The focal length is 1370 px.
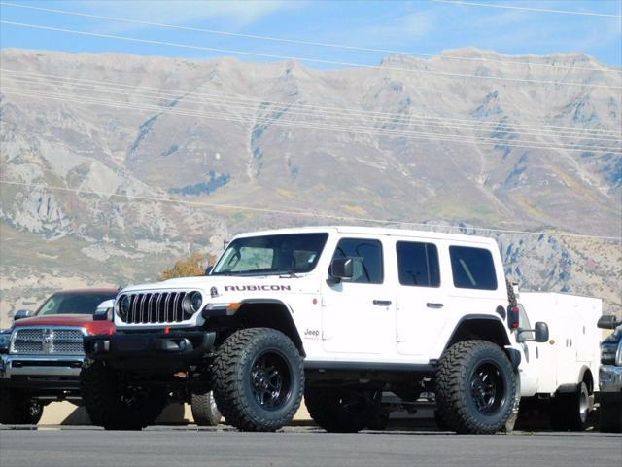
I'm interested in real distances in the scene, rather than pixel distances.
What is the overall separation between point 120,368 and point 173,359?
906mm

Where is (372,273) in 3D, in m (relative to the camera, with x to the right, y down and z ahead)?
(0.70, 0.45, 15.46)

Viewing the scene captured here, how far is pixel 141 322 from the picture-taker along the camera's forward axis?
48.1ft

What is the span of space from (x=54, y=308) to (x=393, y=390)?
7.28 m

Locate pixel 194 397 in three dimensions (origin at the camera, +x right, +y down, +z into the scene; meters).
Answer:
(-1.67, 2.35, 19.69)

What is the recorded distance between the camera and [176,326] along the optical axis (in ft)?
46.7

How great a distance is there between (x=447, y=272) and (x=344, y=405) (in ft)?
7.48

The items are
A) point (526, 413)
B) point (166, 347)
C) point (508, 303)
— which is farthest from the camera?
point (526, 413)

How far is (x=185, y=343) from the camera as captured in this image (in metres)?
13.9

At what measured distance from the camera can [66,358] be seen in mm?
19312

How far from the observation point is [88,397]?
15023 millimetres

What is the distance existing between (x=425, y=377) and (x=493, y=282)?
1.51 m

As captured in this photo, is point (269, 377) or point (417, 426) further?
point (417, 426)

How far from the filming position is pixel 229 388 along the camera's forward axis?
13.7 metres

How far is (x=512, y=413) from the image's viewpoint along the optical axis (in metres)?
16.1

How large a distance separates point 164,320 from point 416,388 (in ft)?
11.1

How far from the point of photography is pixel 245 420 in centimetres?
1384

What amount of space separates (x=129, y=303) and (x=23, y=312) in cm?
663

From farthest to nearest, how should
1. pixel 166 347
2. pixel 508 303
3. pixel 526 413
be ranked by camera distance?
pixel 526 413 > pixel 508 303 > pixel 166 347

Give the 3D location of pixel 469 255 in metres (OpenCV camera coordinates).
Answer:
(1.91, 0.26, 16.48)

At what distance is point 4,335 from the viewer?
817 inches

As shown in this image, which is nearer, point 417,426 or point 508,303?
point 508,303

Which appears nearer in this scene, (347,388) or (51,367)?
(347,388)
